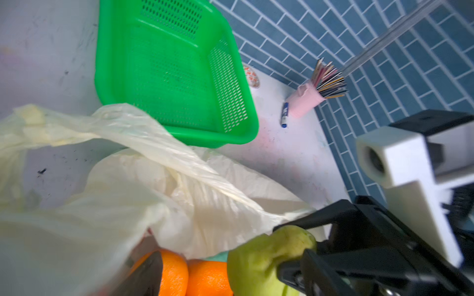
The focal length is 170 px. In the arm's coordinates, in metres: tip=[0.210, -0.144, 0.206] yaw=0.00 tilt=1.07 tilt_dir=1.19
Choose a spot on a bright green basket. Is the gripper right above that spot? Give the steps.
Bright green basket: pixel (168, 63)
Where the gripper would land: (151, 257)
Offset right in the picture ≈ -0.038 m (measured parallel to the ground, though from here the point appears right of the landing spot)
Offset up in the picture ≈ 0.380 m
Picture right, in the arm's axes = (cos(yaw), sin(yaw)) = (cos(0.00), sin(0.00)) = (1.000, 0.000)
Picture up, in the arm's axes = (-sin(yaw), cos(yaw)) = (0.000, 1.000)
Move = offset right · picture right + offset up · picture up = -0.038 · (1.000, 0.000) + 0.380 · (0.000, 1.000) = (-0.038, 0.380) m
Goal = tip + move = (0.210, -0.144) + (-0.038, 0.380) = (0.172, 0.236) m
Length of the move = √((-0.038)² + 0.380²) = 0.382 m
Lined up (within 0.02 m)? 0.382 ≥ 0.02, so no
